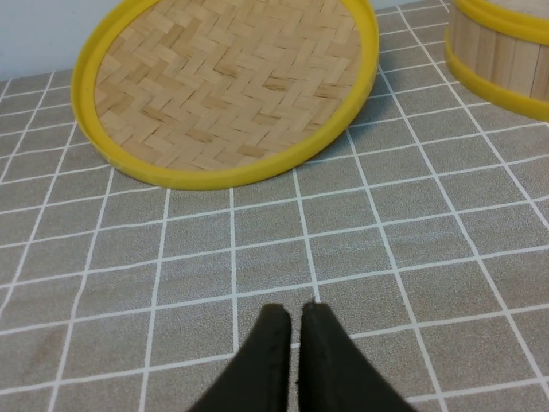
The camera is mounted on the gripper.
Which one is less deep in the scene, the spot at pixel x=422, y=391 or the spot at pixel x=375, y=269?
Pretty sure it's the spot at pixel x=422, y=391.
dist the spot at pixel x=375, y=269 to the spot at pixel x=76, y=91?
That's roughly 30.8 cm.
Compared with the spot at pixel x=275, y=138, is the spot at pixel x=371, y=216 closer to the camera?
yes
